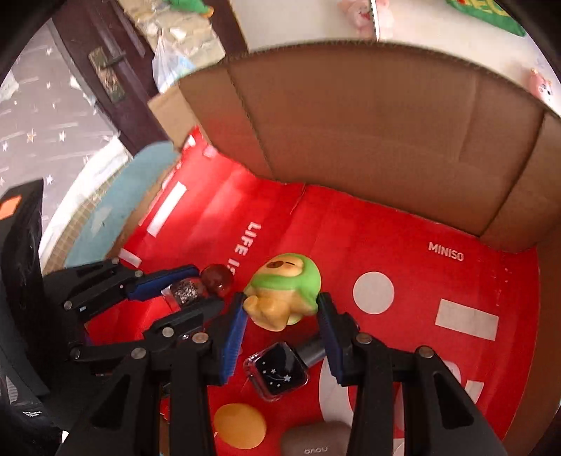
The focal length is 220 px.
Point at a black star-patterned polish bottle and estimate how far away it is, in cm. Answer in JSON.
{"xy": [277, 369], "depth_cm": 11.4}
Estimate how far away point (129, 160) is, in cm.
57.5
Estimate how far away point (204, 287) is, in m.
0.144
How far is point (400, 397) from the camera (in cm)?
9.5
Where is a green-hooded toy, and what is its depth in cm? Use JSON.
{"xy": [283, 290], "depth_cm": 10.2}
